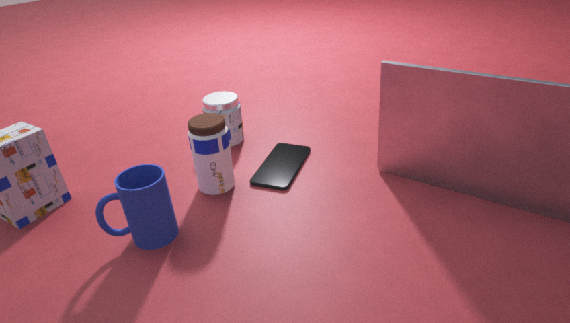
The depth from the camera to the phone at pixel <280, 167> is 74 cm.
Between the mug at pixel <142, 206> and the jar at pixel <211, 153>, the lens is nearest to the mug.
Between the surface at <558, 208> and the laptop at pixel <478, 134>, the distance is 16 cm.
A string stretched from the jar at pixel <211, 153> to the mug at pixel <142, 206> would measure 15 cm.
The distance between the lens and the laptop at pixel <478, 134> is 58 cm.
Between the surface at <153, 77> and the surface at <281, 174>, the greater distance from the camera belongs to the surface at <153, 77>.
